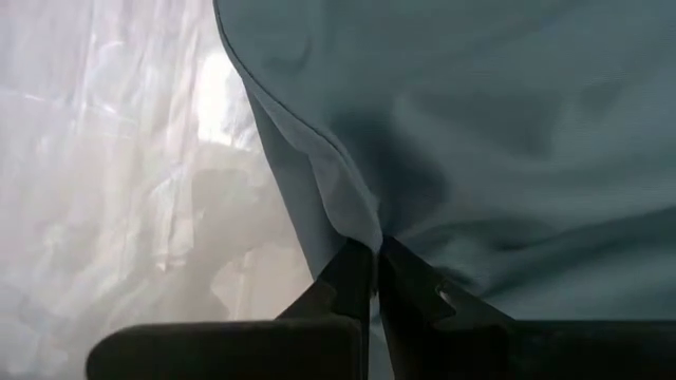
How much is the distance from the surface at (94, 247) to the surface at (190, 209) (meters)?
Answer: Around 0.043 m.
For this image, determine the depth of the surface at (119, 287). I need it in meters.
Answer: Around 0.147 m.
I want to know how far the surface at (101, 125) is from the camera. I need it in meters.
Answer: Around 0.137 m.
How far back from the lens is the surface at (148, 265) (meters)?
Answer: Around 0.148 m.
